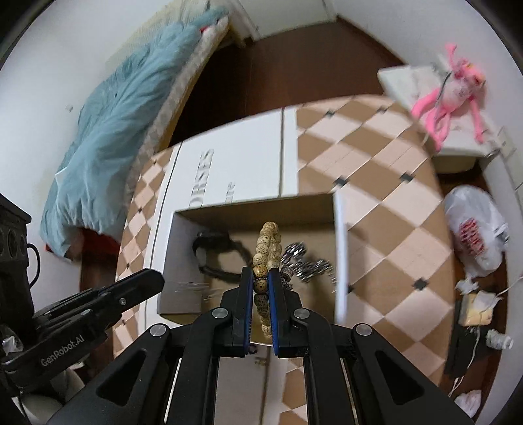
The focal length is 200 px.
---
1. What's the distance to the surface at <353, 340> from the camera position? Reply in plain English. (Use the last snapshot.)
Roughly 0.063 meters.
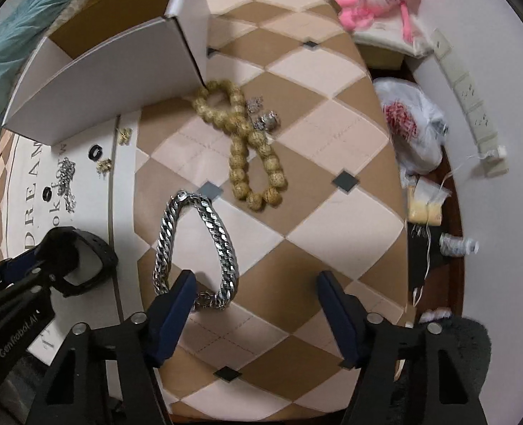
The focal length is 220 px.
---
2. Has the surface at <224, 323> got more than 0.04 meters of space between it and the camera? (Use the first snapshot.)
Yes
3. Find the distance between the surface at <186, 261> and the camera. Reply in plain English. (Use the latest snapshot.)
Roughly 0.126 meters.
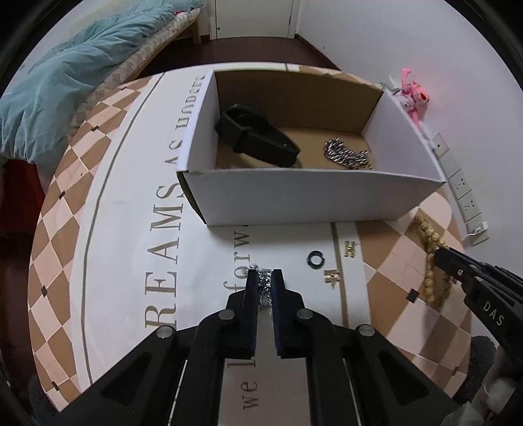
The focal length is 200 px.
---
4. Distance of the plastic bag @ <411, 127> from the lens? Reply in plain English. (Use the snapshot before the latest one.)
It's roughly 0.408 meters from the lens.
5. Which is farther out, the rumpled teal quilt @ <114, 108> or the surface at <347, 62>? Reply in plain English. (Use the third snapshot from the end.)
Looks like the surface at <347, 62>.
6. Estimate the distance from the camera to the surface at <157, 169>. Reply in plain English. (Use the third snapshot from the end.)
Around 0.401 meters.
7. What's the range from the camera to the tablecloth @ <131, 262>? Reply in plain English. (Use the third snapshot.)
It's 0.137 meters away.
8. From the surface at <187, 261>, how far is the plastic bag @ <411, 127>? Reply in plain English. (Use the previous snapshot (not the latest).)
Straight line: 0.545 meters.
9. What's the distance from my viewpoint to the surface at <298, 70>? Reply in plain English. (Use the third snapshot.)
Maybe 0.276 meters.
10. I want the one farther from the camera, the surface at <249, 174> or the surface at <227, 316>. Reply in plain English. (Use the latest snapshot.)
Probably the surface at <249, 174>.
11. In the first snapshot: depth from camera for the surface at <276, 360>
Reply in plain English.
I'd estimate 0.183 meters.
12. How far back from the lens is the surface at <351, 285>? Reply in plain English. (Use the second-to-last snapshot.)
That's 0.121 meters.
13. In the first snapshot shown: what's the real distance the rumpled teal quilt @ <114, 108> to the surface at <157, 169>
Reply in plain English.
About 0.398 meters.
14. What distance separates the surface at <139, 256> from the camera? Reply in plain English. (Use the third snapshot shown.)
The camera is 0.140 meters from the surface at <139, 256>.
